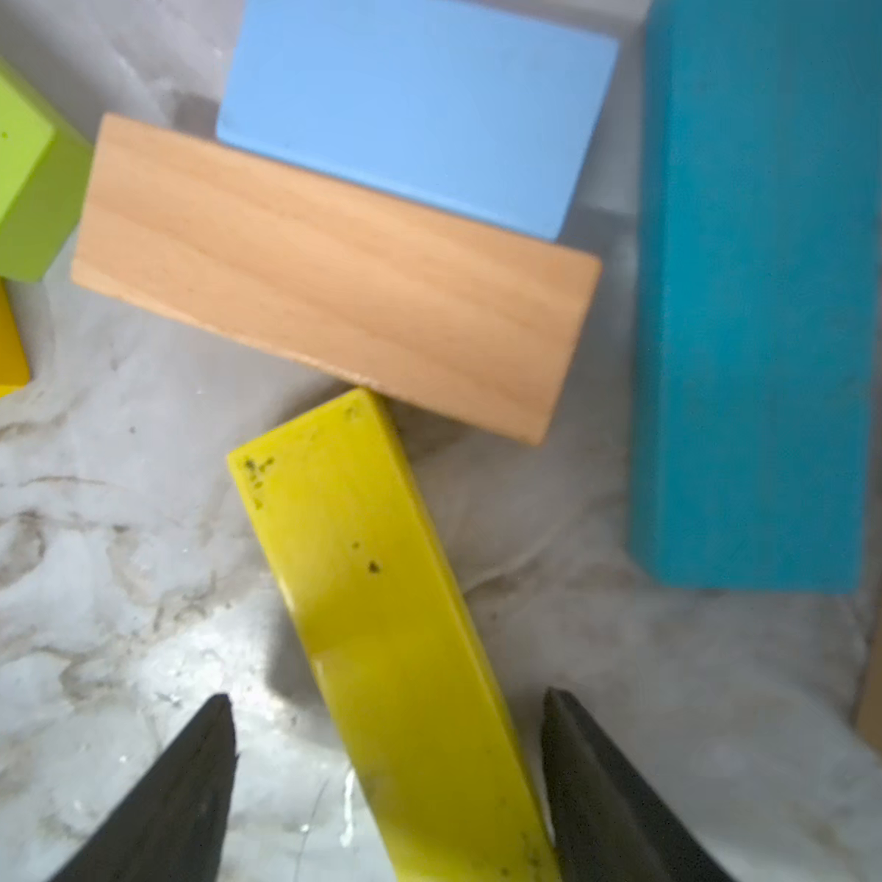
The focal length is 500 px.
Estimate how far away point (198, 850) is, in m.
0.080
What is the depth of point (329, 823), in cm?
10.6
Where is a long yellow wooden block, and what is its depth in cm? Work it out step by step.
Pixel: (324, 482)
Edge pixels: (321, 691), (473, 628)
Size in pixels = sqrt((473 - 321)^2 + (691 - 628)^2) = 165 px
Physical size: about 2.8 cm
Distance from the camera = focal length * physical size / size in pixels = 500 * 2.8 / 165 = 8.5 cm
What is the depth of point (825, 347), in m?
0.071
